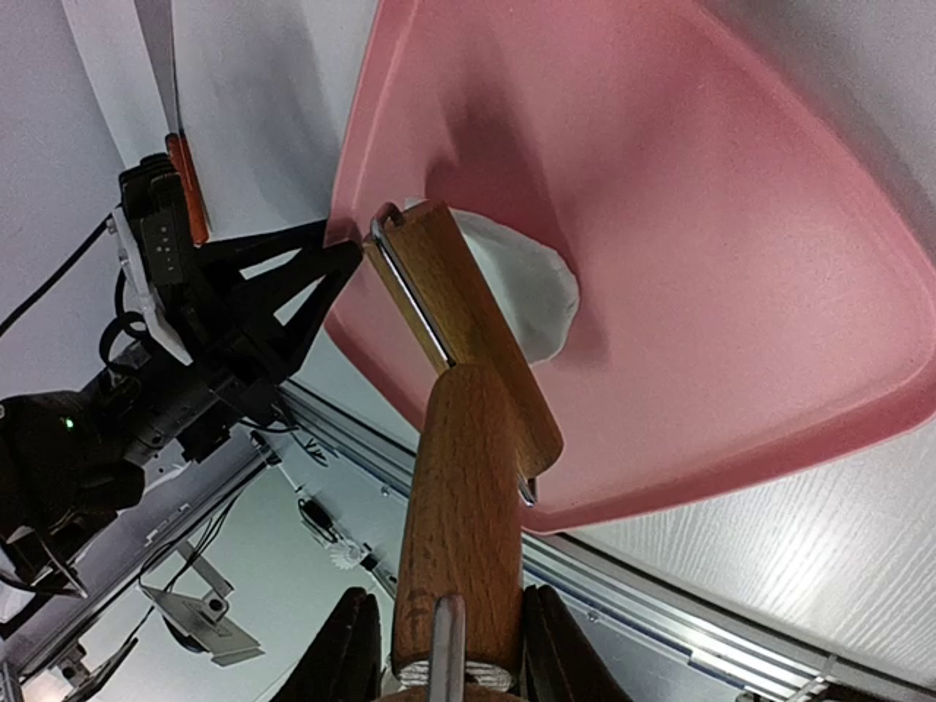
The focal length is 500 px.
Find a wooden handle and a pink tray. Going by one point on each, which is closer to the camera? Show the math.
Wooden handle: pixel (462, 518), depth ≈ 9.7 cm
Pink tray: pixel (752, 340), depth ≈ 14.9 cm
Depths: 9.7 < 14.9
Closer: wooden handle
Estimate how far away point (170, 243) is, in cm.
18.1
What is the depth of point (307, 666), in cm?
6.0
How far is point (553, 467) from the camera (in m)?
0.285
